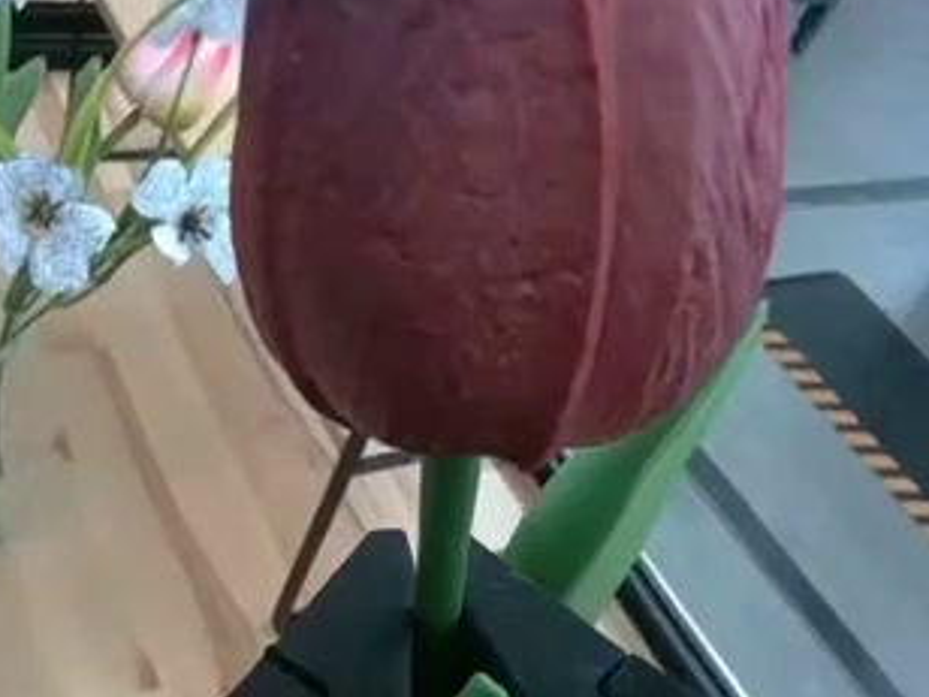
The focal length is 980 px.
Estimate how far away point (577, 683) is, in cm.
7.0
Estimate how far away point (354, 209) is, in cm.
7.6
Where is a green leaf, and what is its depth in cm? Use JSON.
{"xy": [625, 496], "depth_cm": 12.3}
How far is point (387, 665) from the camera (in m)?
0.074
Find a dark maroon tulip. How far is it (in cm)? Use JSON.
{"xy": [520, 152], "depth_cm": 7.3}
